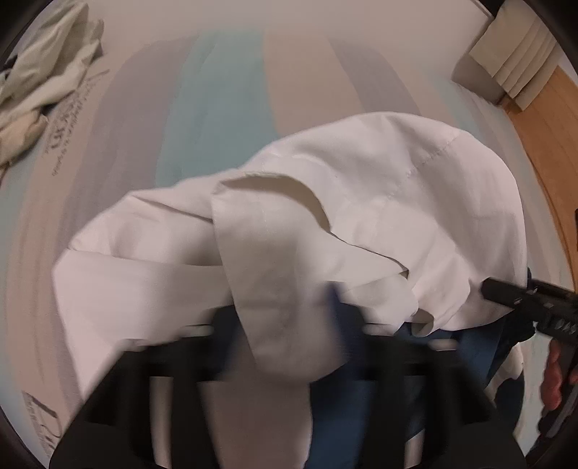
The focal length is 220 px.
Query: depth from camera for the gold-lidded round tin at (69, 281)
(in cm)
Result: No gold-lidded round tin in view.
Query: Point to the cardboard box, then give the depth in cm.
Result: Cardboard box not visible.
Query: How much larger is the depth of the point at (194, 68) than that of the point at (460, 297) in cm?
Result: 12.0
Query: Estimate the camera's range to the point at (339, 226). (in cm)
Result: 15.2
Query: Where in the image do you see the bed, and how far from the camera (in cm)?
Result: (223, 108), 23.3 cm
